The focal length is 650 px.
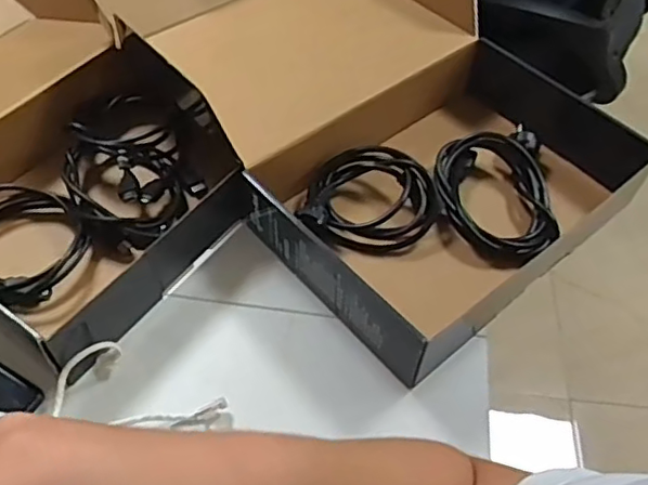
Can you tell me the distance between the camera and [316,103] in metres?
0.672

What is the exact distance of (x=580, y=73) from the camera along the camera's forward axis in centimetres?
129.6

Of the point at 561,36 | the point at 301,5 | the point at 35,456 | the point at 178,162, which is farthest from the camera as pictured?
the point at 561,36

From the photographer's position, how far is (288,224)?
57.3 centimetres

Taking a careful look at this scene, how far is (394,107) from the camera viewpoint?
0.675 m

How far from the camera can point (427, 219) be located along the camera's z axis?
0.636 m

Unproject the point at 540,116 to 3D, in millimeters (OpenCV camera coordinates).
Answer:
(284, -167, 853)

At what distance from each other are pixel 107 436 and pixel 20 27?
2.541ft

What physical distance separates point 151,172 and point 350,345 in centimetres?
27.7

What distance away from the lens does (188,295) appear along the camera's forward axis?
60.5cm

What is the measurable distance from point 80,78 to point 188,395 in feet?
1.204

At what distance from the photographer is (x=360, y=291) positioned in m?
0.533

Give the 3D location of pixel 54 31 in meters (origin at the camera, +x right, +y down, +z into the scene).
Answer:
(-0.334, -0.262, 0.787)

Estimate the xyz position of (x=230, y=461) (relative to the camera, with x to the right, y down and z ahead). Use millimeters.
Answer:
(-34, 79, 235)

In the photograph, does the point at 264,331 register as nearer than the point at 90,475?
No

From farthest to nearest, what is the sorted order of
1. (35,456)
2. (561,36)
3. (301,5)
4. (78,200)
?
(561,36) > (301,5) > (78,200) > (35,456)

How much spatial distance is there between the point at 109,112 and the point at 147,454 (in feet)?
1.916

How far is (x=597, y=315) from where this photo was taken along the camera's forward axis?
146.4cm

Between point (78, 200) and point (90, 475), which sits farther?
point (78, 200)

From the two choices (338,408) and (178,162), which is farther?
(178,162)

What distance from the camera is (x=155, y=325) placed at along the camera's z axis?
0.580 meters

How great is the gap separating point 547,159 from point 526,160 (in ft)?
0.195

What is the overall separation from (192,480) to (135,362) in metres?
0.360
